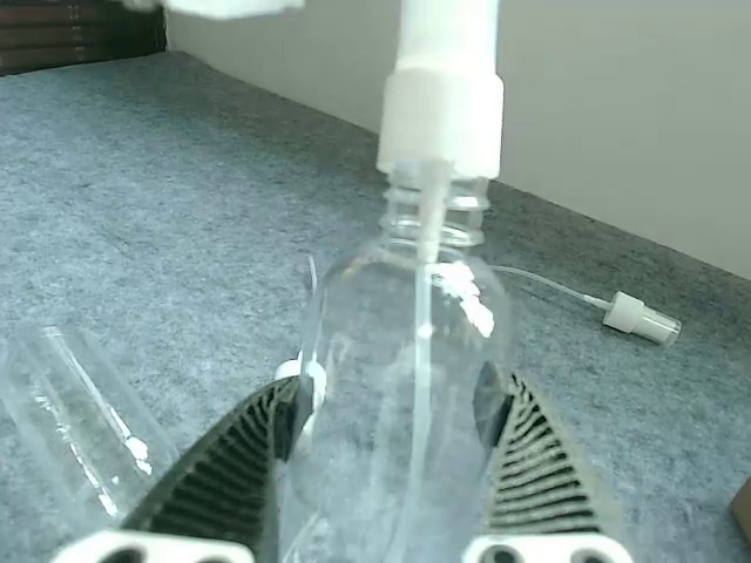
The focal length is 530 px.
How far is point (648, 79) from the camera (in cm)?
39.5
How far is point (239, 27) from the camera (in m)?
0.614
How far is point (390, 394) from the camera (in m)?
0.099
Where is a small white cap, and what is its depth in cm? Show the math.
Location: (629, 316)
Endpoints: (610, 306), (676, 336)
Span in pixels = √((676 − 610)² + (336 − 306)²) = 72 px
Physical span ≈ 4.3 cm
Distance = focal length × physical span / span in pixels = 530 × 4.3 / 72 = 31.7 cm
